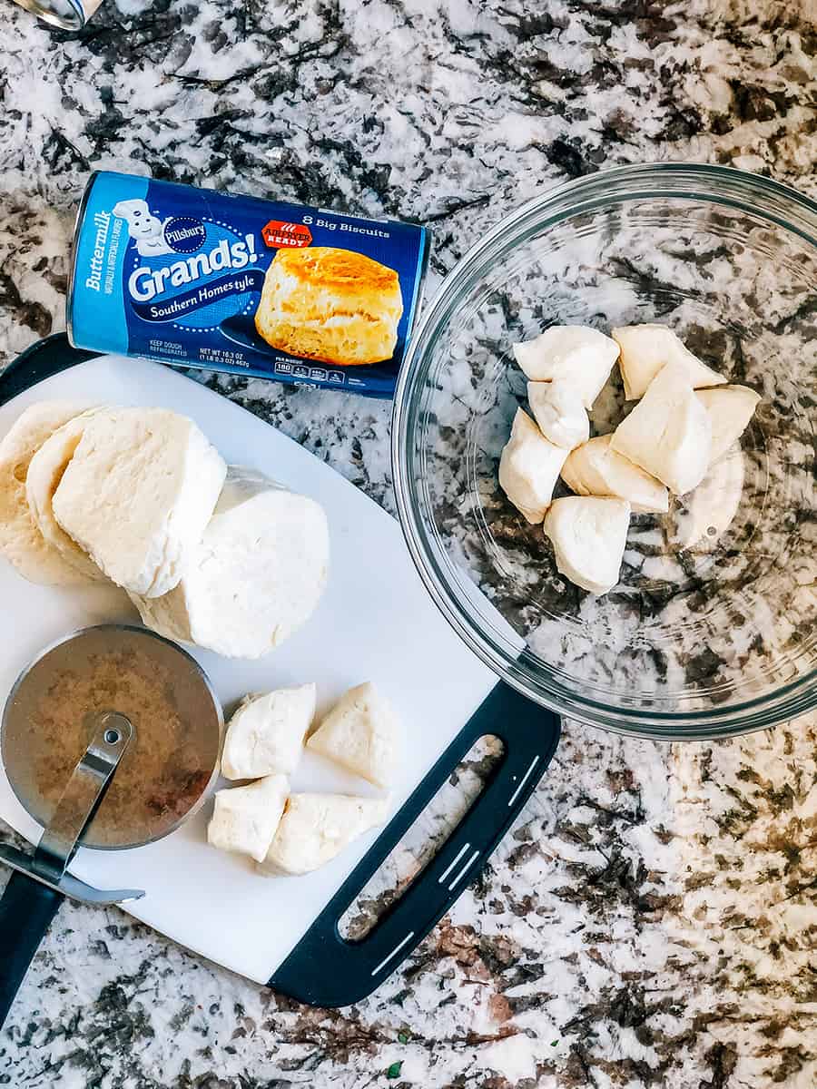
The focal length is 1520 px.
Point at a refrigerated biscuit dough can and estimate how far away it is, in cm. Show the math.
Pixel: (244, 283)
Endpoints: (74, 257), (418, 309)
Size in pixels = sqrt((418 - 74)^2 + (309 - 257)^2) = 348 px
Real size ≈ 15.7 cm
Distance from the camera = focal length * real size / size in pixels = 1520 * 15.7 / 348 = 68.6 cm
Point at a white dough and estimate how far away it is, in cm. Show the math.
Pixel: (247, 571)
Endpoints: (191, 641), (306, 499)
Size in pixels = sqrt((306 - 191)^2 + (641 - 499)^2) = 183 px
Real size ≈ 8.5 cm
Distance from the camera = focal length * real size / size in pixels = 1520 * 8.5 / 183 = 70.6 cm
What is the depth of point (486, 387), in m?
0.741
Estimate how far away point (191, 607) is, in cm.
68.8
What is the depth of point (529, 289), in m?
0.739
